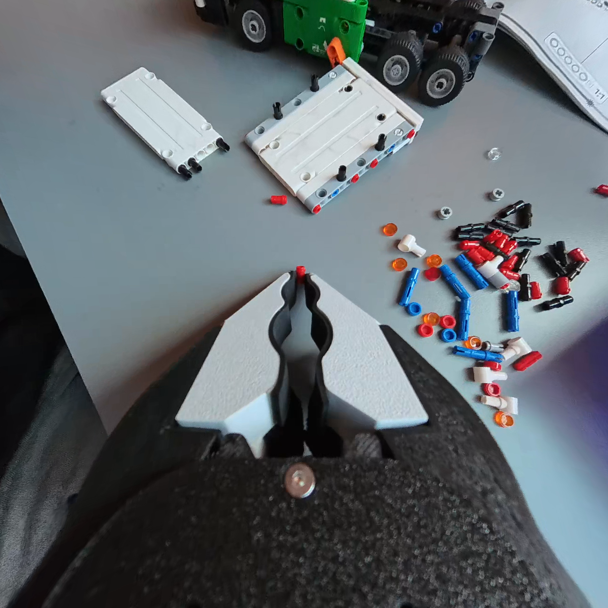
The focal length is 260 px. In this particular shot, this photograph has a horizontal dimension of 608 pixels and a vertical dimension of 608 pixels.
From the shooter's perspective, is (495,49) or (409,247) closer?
(409,247)

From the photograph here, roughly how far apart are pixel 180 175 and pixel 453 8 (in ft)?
0.693

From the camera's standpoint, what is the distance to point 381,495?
0.155 feet

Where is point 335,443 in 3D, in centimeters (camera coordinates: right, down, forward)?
(1.6, 6.9, 12.5)

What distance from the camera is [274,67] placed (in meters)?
0.199

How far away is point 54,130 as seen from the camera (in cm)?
17.9

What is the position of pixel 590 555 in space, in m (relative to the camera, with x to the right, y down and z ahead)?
(0.134, 0.117, 0.119)

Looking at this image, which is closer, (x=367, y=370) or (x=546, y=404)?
(x=367, y=370)

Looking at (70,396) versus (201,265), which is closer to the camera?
(201,265)

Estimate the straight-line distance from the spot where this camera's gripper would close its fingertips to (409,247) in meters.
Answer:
0.067

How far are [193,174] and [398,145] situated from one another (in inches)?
5.48

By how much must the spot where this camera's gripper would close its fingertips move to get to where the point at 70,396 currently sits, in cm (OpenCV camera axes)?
(-21.4, 10.0, 8.2)

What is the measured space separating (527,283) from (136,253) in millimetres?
234

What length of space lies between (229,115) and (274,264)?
12.3 centimetres

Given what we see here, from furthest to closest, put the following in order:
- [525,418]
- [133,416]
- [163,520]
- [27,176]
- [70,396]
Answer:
[70,396]
[27,176]
[525,418]
[133,416]
[163,520]

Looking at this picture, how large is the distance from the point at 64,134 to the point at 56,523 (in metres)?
0.300

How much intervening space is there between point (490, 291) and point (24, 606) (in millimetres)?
200

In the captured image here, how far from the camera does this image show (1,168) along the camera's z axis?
6.72 inches

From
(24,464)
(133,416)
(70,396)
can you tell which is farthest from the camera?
(70,396)

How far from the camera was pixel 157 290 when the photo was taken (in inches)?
5.94

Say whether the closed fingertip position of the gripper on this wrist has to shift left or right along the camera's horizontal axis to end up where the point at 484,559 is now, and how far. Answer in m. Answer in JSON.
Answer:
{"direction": "right", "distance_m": 0.029}

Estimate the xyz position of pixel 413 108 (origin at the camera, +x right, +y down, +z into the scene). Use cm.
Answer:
(8.2, -14.6, 19.0)

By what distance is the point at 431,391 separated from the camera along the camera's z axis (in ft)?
0.234

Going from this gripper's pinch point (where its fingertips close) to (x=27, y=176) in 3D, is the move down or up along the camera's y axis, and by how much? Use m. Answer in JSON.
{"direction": "up", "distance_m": 0.070}

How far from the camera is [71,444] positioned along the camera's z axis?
8.87 inches

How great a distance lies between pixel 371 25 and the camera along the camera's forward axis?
0.180 meters

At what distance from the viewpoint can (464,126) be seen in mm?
186
